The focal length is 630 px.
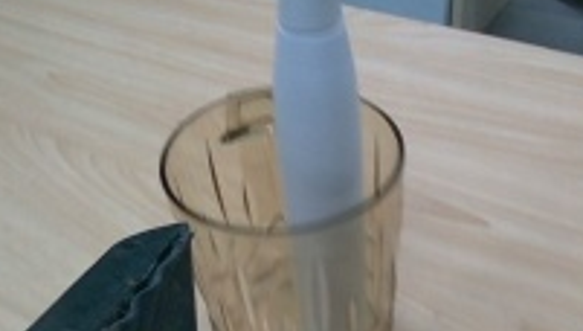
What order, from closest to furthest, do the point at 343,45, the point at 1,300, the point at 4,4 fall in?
1. the point at 343,45
2. the point at 1,300
3. the point at 4,4

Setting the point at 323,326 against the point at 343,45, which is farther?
the point at 323,326

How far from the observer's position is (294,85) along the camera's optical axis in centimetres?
15.8

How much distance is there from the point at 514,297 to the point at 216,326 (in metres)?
0.132

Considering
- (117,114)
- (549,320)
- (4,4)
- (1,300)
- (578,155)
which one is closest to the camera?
(549,320)

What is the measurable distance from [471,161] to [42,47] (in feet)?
1.100

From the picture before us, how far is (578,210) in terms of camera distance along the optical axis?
0.997 ft

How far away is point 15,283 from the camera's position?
0.309 metres

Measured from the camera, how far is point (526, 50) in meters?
0.427

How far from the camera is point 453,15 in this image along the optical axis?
145.7 cm

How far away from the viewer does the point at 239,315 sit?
0.208m

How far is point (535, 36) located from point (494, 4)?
0.147m

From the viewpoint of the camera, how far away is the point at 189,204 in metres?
0.216

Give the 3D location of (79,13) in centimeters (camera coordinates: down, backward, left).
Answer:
(-12.2, -54.3, 16.9)

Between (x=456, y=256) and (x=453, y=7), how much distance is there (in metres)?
1.259

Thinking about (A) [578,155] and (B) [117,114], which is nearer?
(A) [578,155]

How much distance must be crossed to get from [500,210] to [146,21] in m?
0.328

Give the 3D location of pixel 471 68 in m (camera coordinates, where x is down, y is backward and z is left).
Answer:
(-0.064, -0.417, -0.121)

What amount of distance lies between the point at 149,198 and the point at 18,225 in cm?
6.7

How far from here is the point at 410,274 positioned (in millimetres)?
284

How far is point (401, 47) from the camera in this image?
0.446 meters

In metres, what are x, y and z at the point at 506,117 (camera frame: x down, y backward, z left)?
(-0.029, -0.371, -0.130)

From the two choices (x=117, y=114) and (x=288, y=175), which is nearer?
(x=288, y=175)
